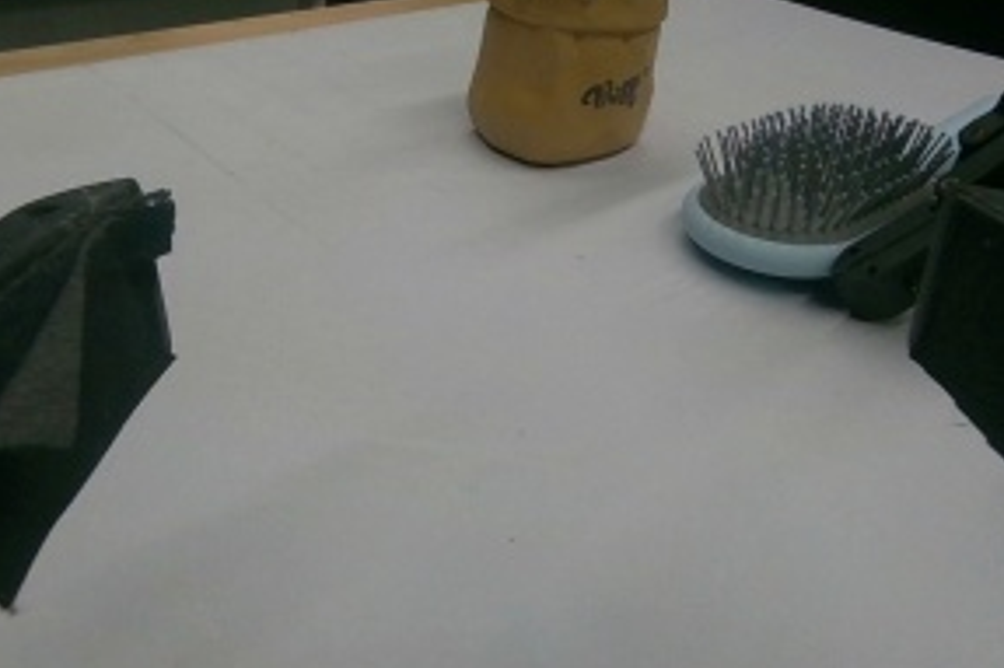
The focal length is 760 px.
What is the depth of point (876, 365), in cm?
23.7
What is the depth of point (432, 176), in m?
0.32
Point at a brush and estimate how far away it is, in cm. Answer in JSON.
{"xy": [809, 180], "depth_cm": 27.4}
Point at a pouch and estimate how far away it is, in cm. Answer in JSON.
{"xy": [568, 54], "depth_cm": 31.0}
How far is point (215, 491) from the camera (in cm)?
17.7
